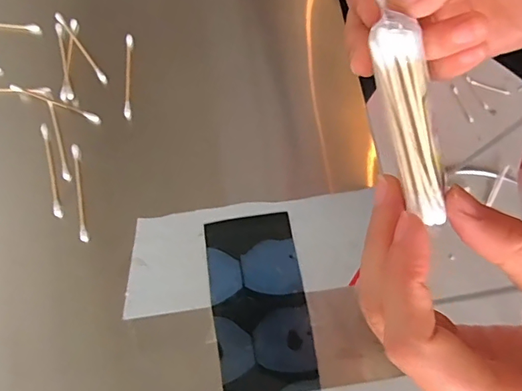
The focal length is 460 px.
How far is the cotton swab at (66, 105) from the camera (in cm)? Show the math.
Edge pixels: (11, 85), (101, 121)
True size ≈ 7.4 cm
Apparent size = sqrt((101 - 11)^2 + (121 - 85)^2) = 97 px
Distance from the camera = focal length * true size / apparent size = 460 * 7.4 / 97 = 35.1 cm
